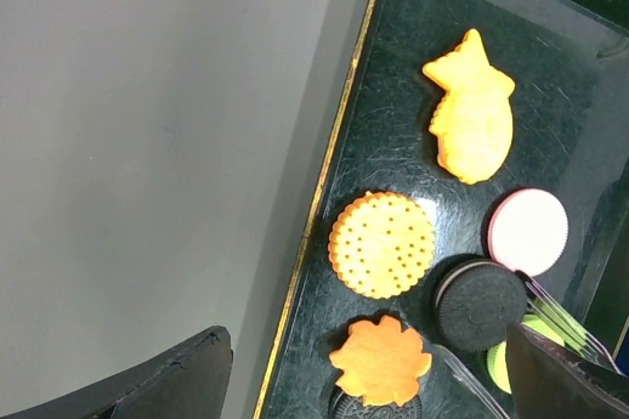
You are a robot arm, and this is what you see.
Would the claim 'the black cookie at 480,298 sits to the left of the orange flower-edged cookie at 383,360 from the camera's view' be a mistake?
yes
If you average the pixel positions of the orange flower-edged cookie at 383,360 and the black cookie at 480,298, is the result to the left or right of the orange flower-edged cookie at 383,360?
right
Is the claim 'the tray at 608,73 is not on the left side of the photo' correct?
yes
